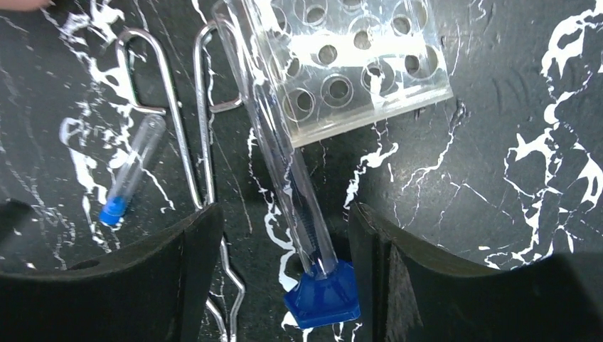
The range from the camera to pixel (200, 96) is 7.1 inches.
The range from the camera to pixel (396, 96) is 6.6 inches.
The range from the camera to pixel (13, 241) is 9.3 inches.
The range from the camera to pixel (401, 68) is 6.4 inches.
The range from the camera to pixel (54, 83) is 7.6 inches.
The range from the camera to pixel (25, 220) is 9.0 inches.
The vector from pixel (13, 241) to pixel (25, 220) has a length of 1.0 inches.
